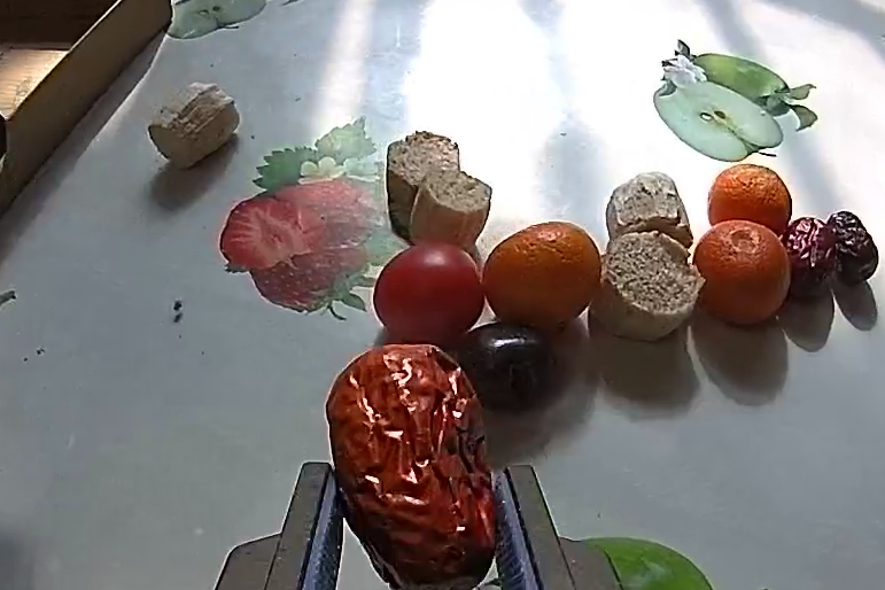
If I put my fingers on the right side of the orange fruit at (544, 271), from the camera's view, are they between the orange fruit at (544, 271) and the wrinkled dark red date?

No

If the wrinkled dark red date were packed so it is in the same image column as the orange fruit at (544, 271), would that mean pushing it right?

Yes

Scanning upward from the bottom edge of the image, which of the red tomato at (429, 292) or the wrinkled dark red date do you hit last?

The red tomato

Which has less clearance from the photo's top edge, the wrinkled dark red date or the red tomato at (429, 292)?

The red tomato

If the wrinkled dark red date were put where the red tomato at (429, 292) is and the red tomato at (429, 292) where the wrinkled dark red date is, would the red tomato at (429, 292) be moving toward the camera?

Yes

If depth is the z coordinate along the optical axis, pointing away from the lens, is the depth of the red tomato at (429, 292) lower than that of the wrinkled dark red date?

No

